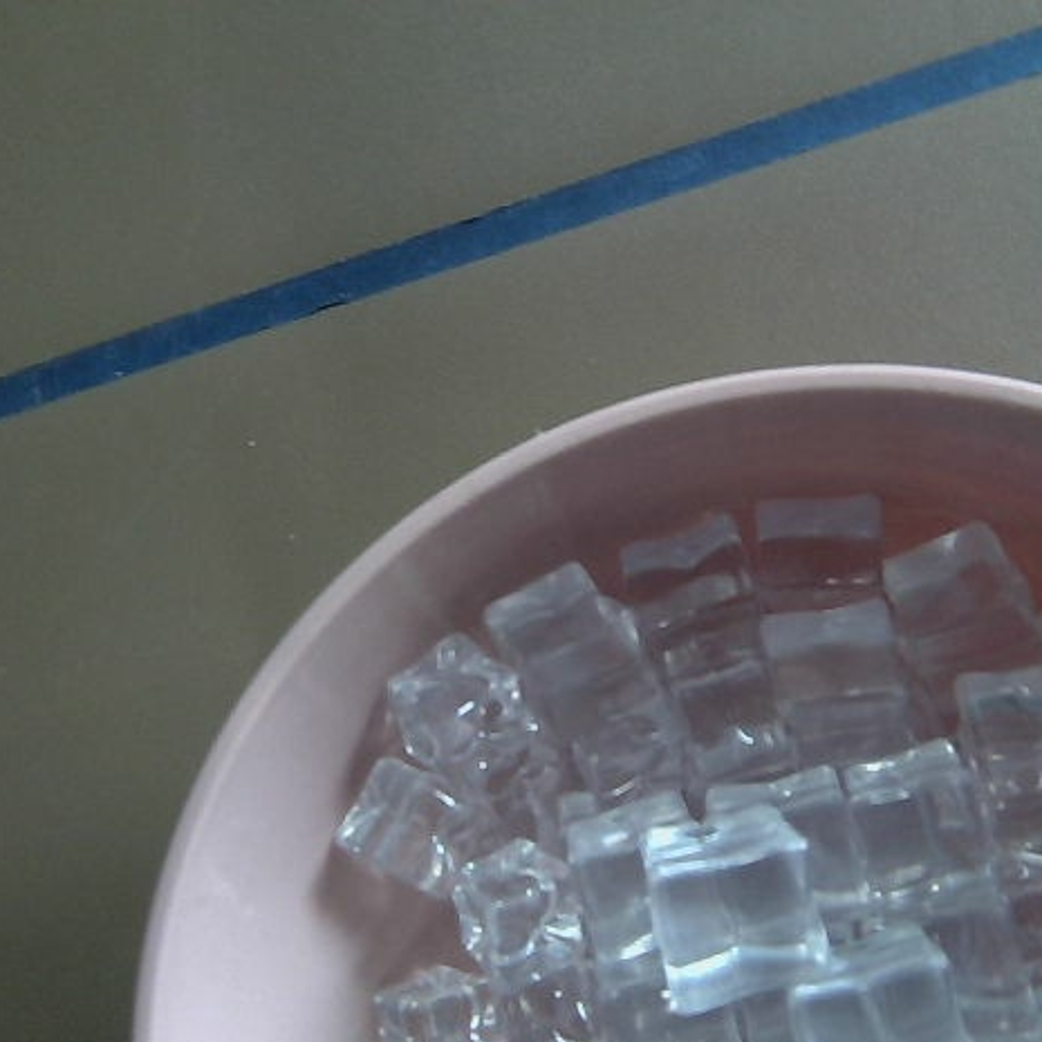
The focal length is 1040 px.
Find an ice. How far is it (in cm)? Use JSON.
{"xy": [740, 931], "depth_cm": 17.1}
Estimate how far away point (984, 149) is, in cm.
23.3
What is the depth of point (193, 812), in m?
0.149
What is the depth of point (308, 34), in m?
0.253
